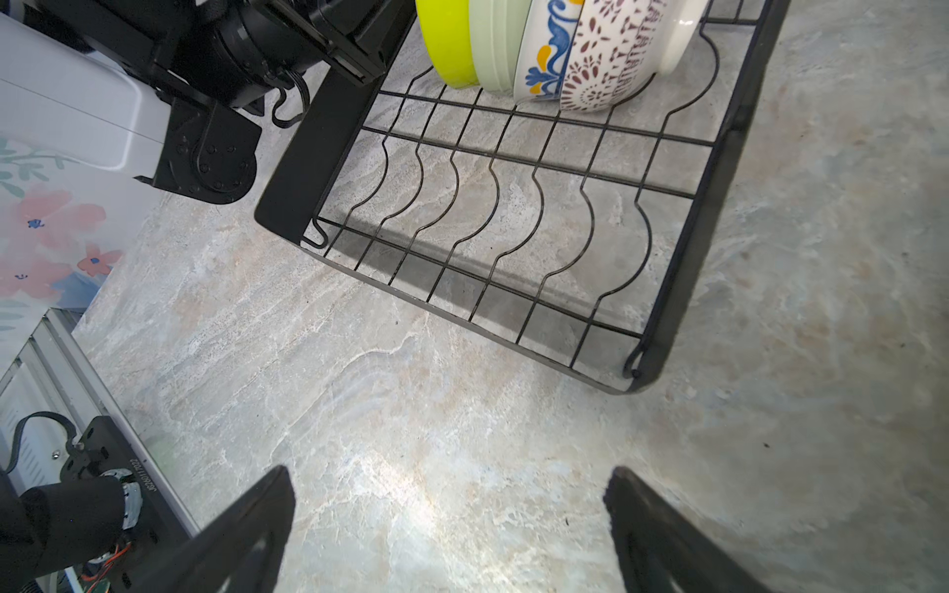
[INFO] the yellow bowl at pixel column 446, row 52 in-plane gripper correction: 0.7 centimetres left; 12.5 centimetres up.
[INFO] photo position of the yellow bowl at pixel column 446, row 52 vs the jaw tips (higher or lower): Higher.
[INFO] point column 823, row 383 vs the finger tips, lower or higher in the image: Higher.
